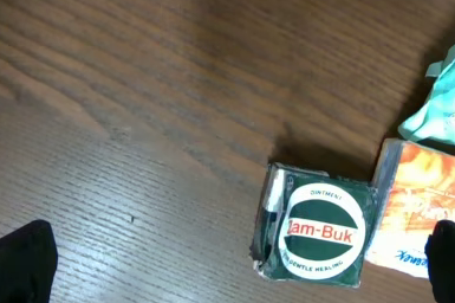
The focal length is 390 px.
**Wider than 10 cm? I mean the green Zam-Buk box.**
Nope

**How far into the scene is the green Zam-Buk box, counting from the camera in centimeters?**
21.5

